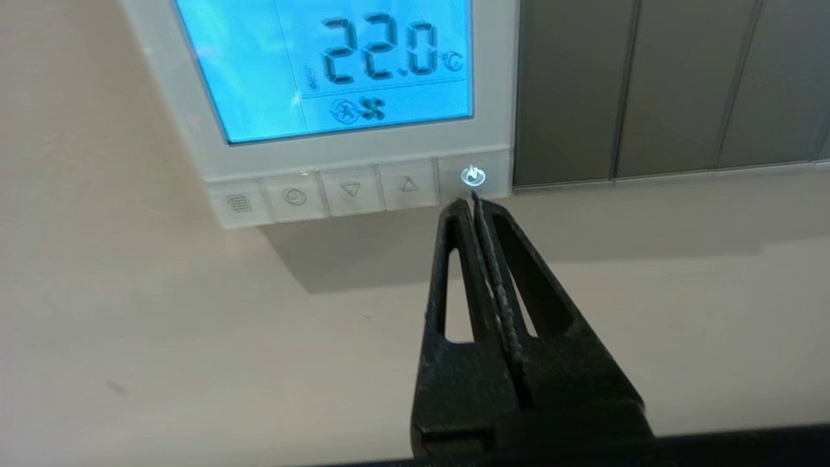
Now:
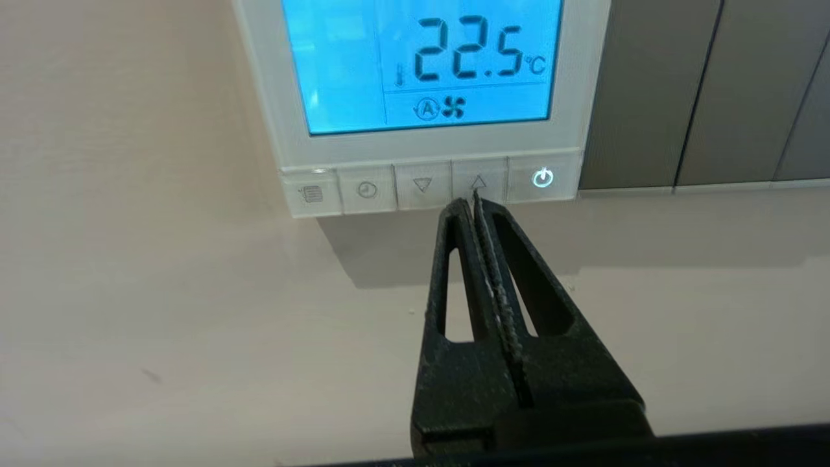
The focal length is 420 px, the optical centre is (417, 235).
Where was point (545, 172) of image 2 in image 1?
[475, 171]
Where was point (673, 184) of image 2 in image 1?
[611, 177]
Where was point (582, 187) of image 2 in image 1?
[516, 183]
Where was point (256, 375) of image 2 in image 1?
[218, 386]
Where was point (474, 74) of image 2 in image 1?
[389, 74]
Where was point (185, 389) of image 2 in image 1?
[149, 402]
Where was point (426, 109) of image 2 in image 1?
[346, 112]
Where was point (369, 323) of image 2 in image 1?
[325, 329]
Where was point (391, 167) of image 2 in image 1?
[317, 173]
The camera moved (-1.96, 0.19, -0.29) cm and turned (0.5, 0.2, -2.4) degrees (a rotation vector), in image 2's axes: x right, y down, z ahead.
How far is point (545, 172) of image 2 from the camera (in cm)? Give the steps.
Match in image 1: (475, 171)
Lens distortion: small
With the camera's turn undone = (475, 171) rotated by (-0.5, -0.2, 2.4) degrees = (476, 177)
Shift in x = 476 - 545 = -69 px
Pixels from centre = 476 - 417 = 59 px
Depth = (focal length * move right - pixels from centre * move ahead) / shift = (420 * (-1.96) - 59 * (-0.29)) / (-69) = (-823.2 - (-17.11)) / (-69) = -806.09 / (-69) = 11.7 cm
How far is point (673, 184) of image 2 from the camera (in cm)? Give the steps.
Match in image 1: (611, 177)
Lens distortion: small
With the camera's turn undone = (611, 177) rotated by (-0.5, -0.2, 2.4) degrees = (611, 189)
Shift in x = 611 - 673 = -62 px
Pixels from centre = 611 - 417 = 194 px
Depth = (focal length * move right - pixels from centre * move ahead) / shift = (420 * (-1.96) - 194 * (-0.29)) / (-62) = (-823.2 - (-56.26)) / (-62) = -766.94 / (-62) = 12.4 cm
